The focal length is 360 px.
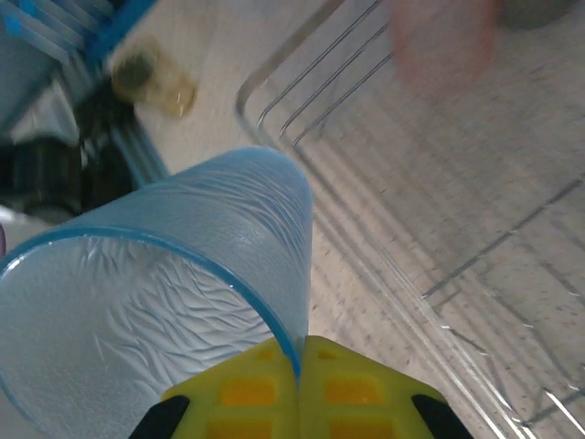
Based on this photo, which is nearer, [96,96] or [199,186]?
[199,186]

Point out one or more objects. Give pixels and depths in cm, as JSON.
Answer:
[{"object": "amber cup", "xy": [151, 82], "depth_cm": 40.6}]

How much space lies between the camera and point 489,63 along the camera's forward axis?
32.6 cm

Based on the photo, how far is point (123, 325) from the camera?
134 mm

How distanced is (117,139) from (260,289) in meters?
0.514

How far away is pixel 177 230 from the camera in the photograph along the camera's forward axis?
78mm

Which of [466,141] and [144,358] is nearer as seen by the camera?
[144,358]

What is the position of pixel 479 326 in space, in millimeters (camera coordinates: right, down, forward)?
(153, 86, 293)

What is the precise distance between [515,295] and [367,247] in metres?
0.127

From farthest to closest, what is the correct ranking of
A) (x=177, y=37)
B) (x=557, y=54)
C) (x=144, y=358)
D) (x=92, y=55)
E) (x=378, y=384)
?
(x=92, y=55) → (x=177, y=37) → (x=557, y=54) → (x=144, y=358) → (x=378, y=384)

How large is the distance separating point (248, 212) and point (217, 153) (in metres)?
0.346

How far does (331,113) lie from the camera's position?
382 mm

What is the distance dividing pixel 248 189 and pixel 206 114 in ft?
1.181

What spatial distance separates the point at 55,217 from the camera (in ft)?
1.217

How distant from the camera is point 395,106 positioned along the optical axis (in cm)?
35.5

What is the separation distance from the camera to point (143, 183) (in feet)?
1.560

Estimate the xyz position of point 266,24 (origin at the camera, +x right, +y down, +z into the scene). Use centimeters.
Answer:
(-3.4, -24.6, 44.0)

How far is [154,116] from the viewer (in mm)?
492
